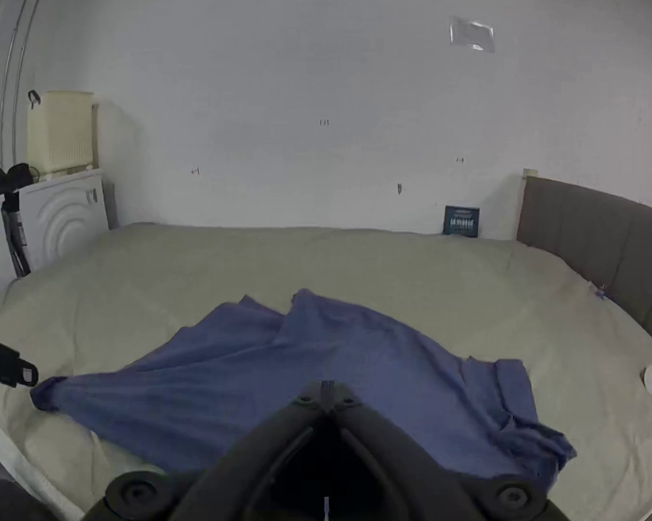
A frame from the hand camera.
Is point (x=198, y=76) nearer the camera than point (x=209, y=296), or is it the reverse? Point (x=209, y=296)
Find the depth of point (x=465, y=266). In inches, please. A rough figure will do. 29 inches
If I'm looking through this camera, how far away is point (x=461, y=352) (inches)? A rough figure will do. 16 inches
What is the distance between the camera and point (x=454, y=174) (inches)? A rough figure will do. 43 inches
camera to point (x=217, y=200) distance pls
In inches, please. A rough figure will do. 49 inches
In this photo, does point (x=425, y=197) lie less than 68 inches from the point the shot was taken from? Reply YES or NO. YES
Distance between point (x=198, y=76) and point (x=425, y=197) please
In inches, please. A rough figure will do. 49 inches
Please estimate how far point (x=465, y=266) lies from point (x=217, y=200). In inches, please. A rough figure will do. 44 inches
